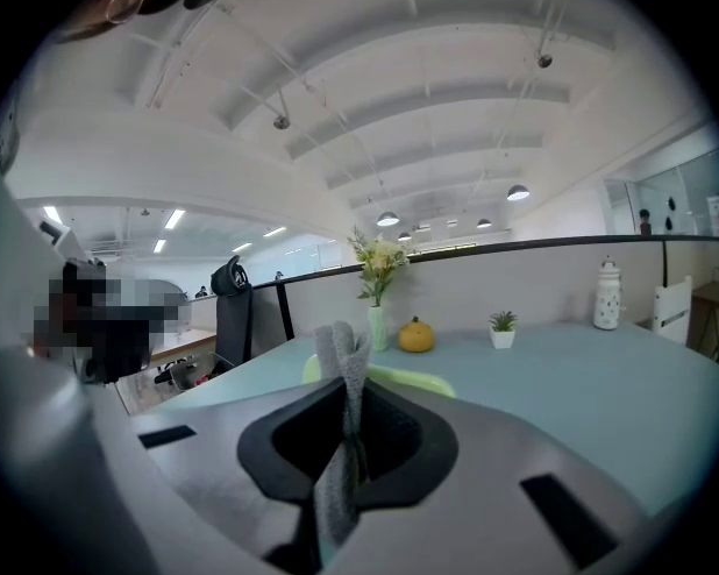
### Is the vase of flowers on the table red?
No, the vase is pale green.

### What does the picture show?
A gripper holds a grey cloth over a pale blue-green table with a vase of flowers, a small pumpkin-like object, a potted plant and a white bottle, in an office with a white ceiling.

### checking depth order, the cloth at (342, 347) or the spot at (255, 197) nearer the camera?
cloth at (342, 347)

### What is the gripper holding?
A grey cloth

